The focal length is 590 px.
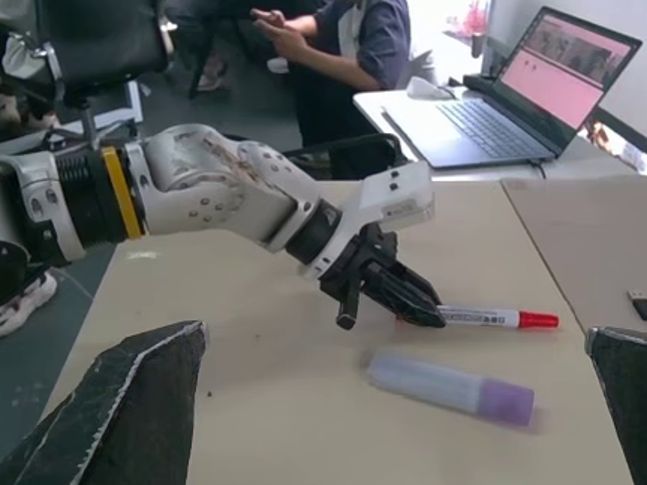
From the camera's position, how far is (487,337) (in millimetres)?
442

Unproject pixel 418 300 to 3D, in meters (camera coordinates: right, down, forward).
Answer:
(0.071, 0.043, 0.436)

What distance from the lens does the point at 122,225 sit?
1.180ft

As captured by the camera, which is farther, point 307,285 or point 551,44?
point 551,44

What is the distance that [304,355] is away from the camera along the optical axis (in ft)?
1.393

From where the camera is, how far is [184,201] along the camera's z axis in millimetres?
366

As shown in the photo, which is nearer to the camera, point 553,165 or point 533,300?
point 533,300

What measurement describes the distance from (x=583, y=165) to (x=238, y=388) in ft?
2.883

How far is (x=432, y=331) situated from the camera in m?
0.447

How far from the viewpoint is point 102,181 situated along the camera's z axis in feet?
1.147

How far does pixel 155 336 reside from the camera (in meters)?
0.084

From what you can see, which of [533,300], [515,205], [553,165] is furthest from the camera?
[553,165]

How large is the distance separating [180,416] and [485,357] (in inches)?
14.61

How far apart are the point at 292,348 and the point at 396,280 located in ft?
0.294

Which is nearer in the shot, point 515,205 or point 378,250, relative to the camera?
point 378,250

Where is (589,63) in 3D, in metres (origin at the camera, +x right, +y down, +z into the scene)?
(0.484, -0.325, 1.069)

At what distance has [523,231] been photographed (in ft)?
1.873

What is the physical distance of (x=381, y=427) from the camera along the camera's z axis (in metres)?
0.370

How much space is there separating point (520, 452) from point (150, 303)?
293 millimetres

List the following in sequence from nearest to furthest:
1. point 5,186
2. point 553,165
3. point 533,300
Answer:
point 5,186
point 533,300
point 553,165

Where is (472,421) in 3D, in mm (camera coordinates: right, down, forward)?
(97, 116, 374)

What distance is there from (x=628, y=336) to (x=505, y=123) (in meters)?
1.143

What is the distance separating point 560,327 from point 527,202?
0.199m
